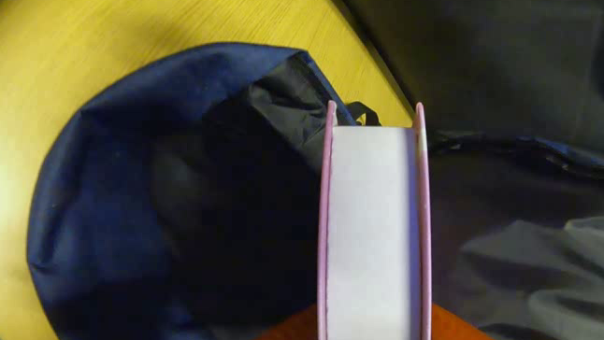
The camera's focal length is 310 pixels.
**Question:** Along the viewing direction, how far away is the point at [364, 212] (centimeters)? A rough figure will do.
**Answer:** 10 cm

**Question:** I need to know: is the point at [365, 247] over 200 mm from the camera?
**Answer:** no

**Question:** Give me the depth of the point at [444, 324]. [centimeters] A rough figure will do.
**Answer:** 9 cm

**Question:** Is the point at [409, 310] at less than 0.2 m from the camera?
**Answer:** yes

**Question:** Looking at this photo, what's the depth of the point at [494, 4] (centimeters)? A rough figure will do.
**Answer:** 21 cm

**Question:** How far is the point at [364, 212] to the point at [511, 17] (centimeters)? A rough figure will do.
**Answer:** 29 cm

